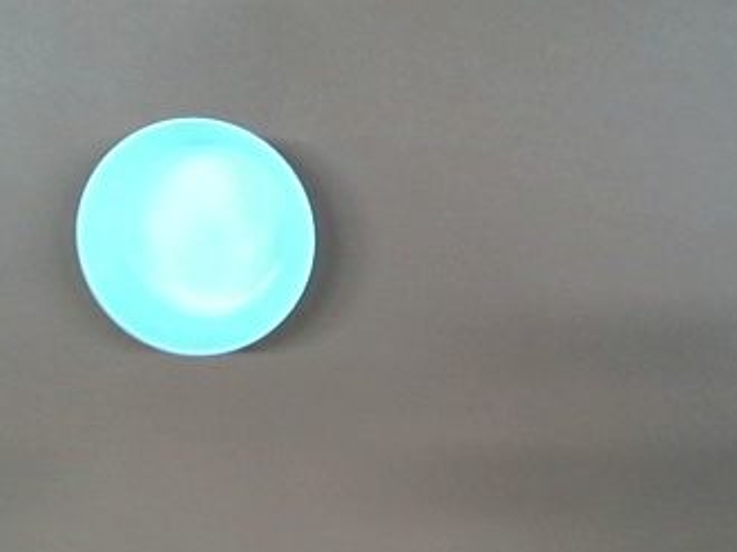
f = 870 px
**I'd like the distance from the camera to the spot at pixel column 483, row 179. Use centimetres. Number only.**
48.2

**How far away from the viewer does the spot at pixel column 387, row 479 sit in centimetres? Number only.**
50.3

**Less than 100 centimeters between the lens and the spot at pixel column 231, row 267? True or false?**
True

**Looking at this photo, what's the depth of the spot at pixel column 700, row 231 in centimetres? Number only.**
49.0

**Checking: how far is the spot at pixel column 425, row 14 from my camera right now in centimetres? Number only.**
47.0

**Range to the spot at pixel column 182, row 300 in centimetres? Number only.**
47.7

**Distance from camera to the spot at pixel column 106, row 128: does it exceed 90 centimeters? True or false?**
False

